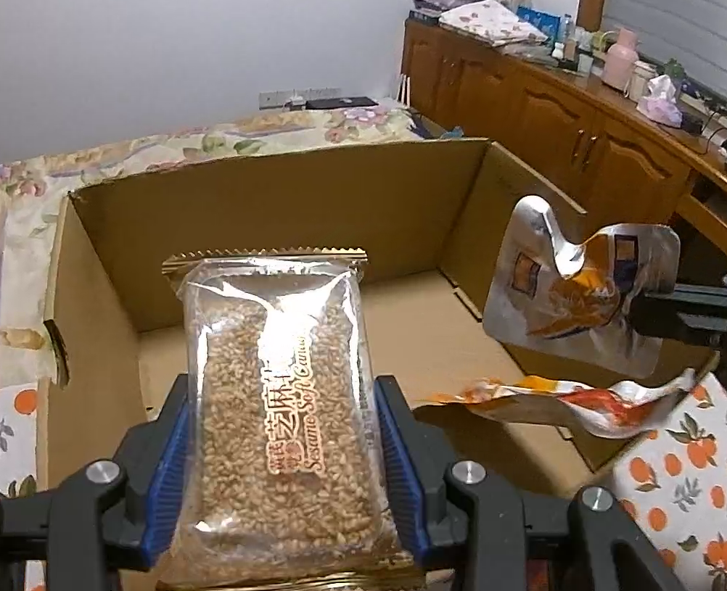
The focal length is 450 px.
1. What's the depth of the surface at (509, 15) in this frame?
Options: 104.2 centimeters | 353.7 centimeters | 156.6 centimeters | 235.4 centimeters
156.6 centimeters
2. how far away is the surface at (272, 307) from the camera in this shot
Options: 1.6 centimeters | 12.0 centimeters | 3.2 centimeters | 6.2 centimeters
12.0 centimeters
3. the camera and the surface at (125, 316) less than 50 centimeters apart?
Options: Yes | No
Yes
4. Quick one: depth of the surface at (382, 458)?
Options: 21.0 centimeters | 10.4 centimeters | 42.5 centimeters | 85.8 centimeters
10.4 centimeters
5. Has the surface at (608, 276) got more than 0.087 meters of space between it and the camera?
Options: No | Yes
Yes
